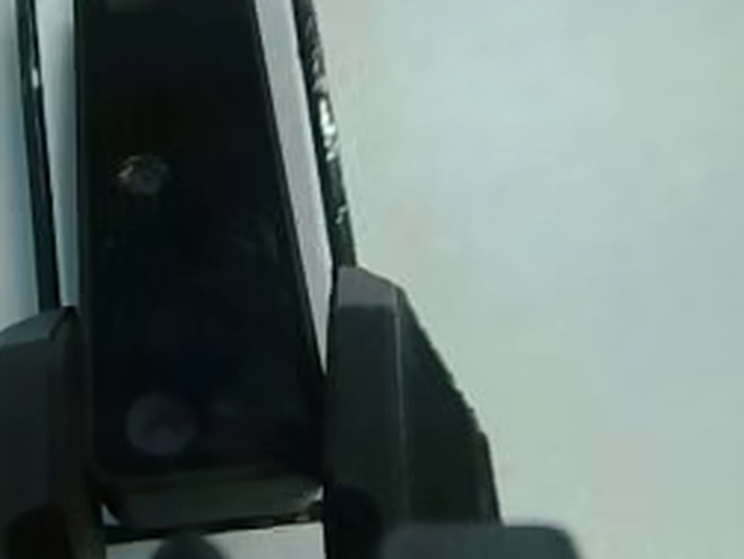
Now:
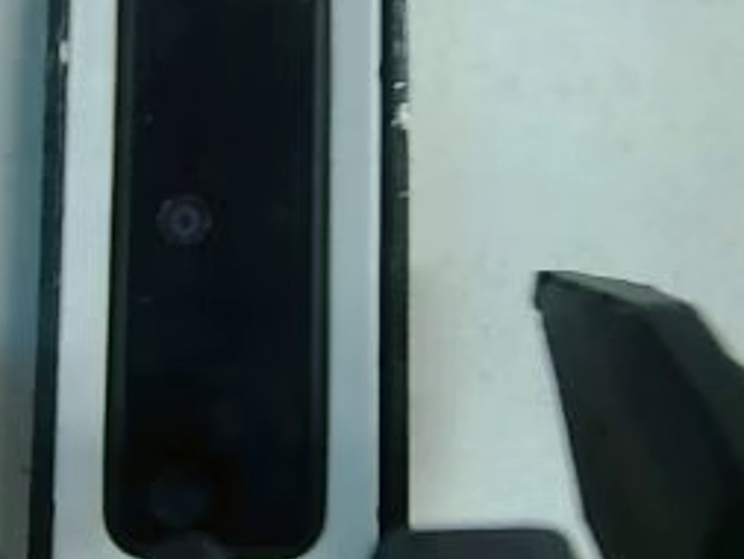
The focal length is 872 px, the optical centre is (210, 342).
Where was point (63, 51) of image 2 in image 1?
[34, 77]
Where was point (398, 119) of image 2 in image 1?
[319, 89]
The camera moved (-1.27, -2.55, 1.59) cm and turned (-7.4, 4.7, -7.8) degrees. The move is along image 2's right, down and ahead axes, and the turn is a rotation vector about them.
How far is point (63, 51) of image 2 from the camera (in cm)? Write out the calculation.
In image 1: (34, 77)
Lens distortion: small
With the camera's turn undone = (34, 77) rotated by (7.4, -4.7, 7.8) degrees = (-4, -87)
Disparity in y = -87 − 51 = -138 px
Pixels from centre = -87 − 342 = -429 px
Depth = (focal length × move down − pixels from centre × move ahead) / disparity = (872 × (-2.55) − (-429) × 1.59) / (-138) = (-2223.6 − (-682.11)) / (-138) = -1541.49 / (-138) = 11.2 cm
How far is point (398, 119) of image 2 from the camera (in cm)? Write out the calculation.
In image 1: (319, 89)
Lens distortion: small
With the camera's turn undone = (319, 89) rotated by (7.4, -4.7, 7.8) degrees = (293, -22)
Disparity in y = -22 − 119 = -141 px
Pixels from centre = -22 − 342 = -364 px
Depth = (focal length × move down − pixels from centre × move ahead) / disparity = (872 × (-2.55) − (-364) × 1.59) / (-141) = (-2223.6 − (-578.76)) / (-141) = -1644.84 / (-141) = 11.7 cm
